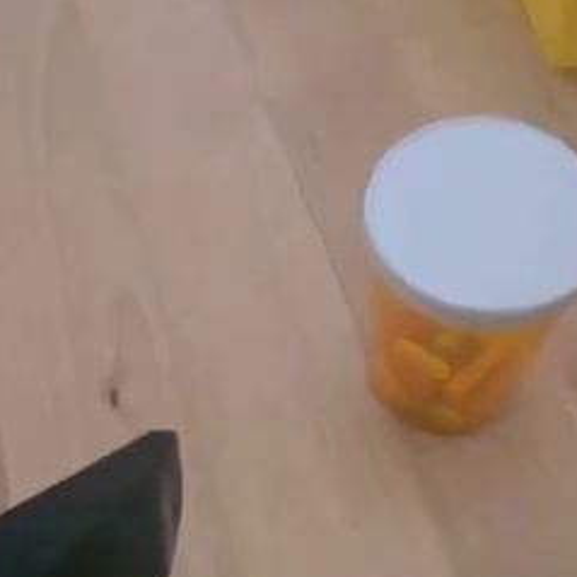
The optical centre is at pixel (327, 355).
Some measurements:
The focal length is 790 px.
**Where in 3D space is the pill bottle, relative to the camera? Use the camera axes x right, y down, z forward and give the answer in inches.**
1.2, -1.1, 5.8

